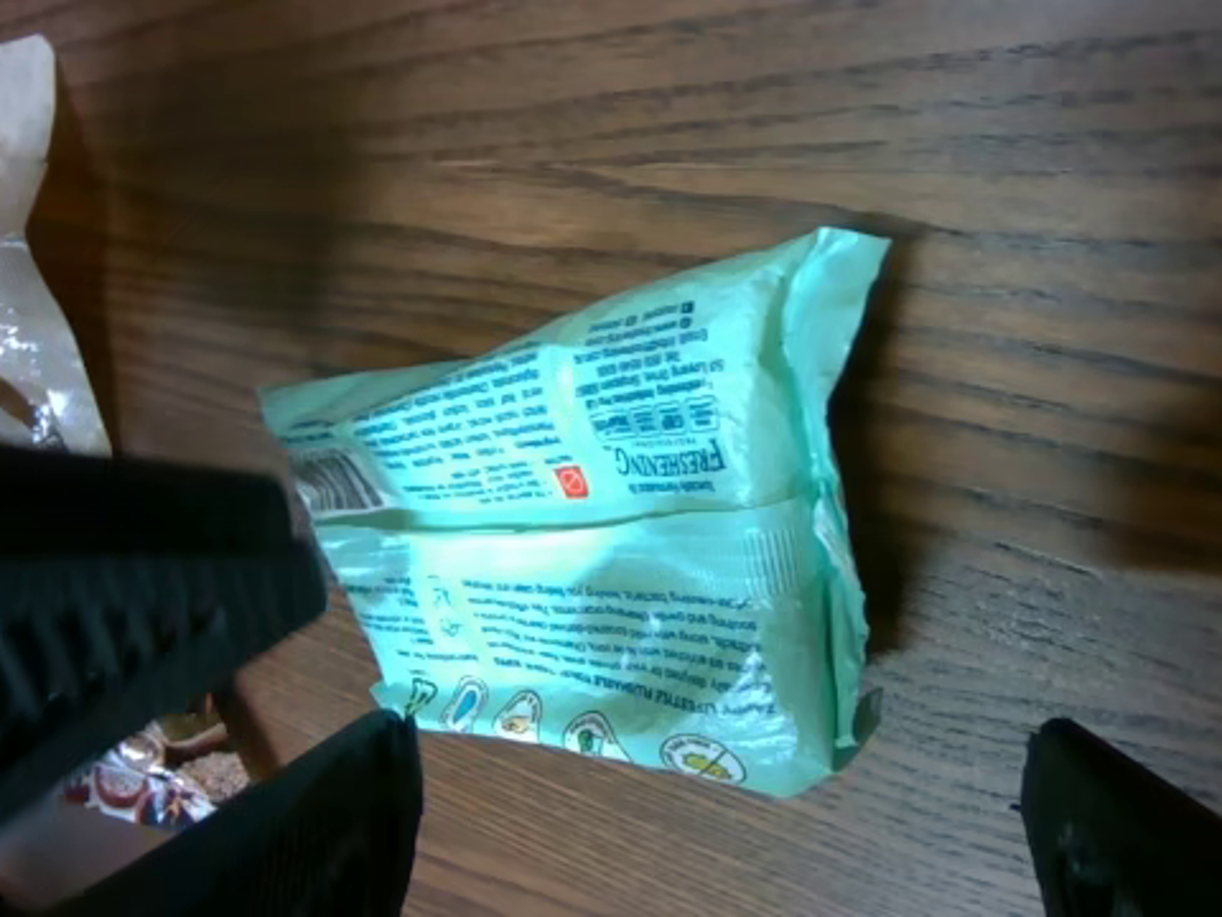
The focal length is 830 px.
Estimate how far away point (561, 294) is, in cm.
13.8
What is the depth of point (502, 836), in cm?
20.0
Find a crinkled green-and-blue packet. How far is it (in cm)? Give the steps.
Location: (574, 492)
Edge pixels: (572, 318), (706, 777)
Size in pixels = sqrt((706 - 572)**2 + (777 - 318)**2) = 478 px
True size ~ 6.8 cm
Distance = focal length * true size / size in pixels = 830 * 6.8 / 478 = 11.8 cm
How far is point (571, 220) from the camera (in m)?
0.13
